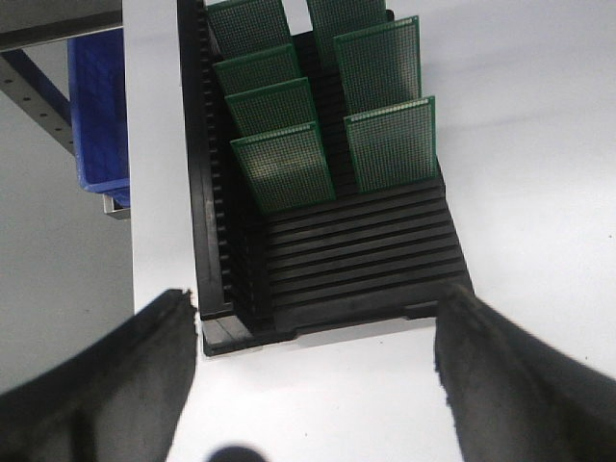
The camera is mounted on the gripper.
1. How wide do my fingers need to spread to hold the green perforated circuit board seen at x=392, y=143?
My estimate is 0.058 metres.
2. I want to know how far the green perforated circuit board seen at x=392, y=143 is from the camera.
0.328 metres or so.
